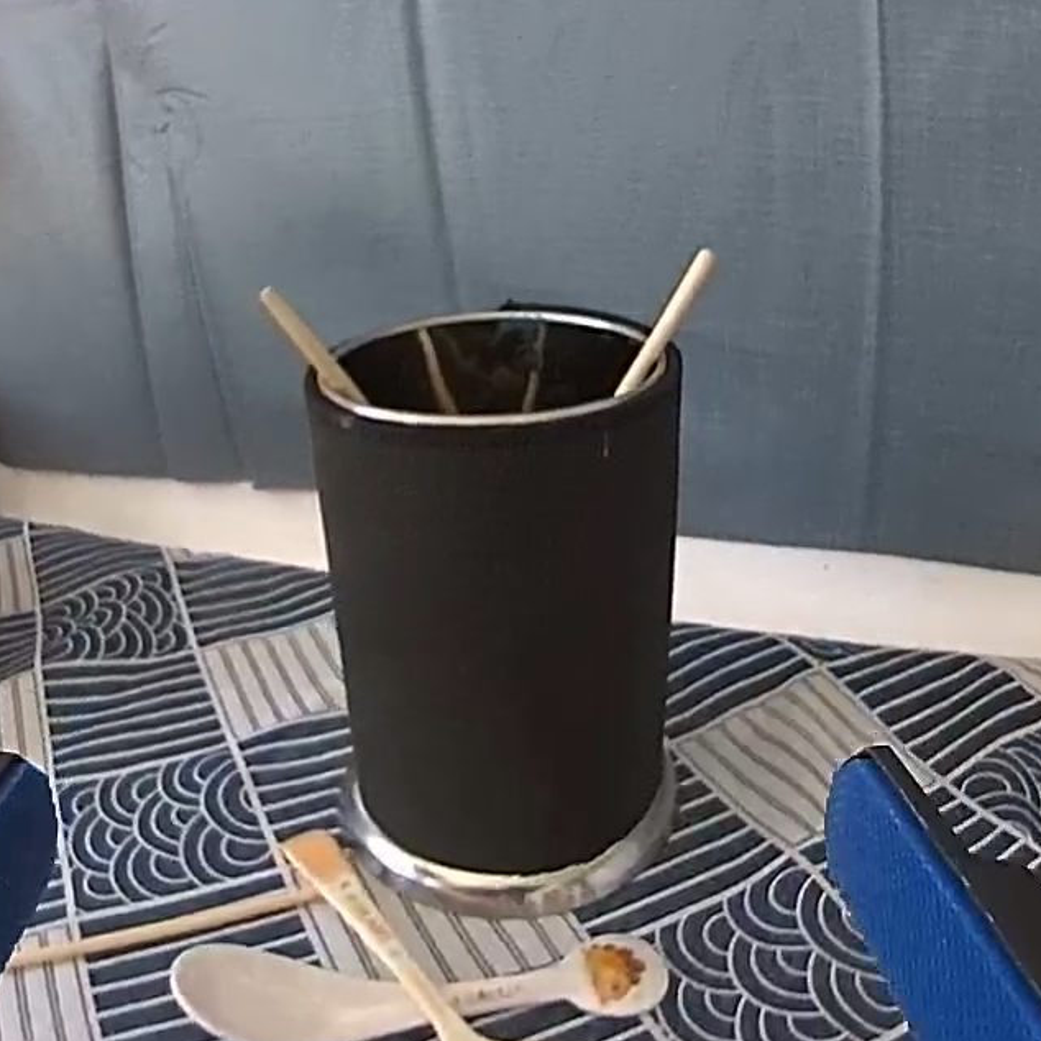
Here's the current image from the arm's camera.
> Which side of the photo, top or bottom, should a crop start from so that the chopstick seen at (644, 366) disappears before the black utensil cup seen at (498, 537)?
top
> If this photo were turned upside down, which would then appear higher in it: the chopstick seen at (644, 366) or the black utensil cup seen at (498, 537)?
the black utensil cup
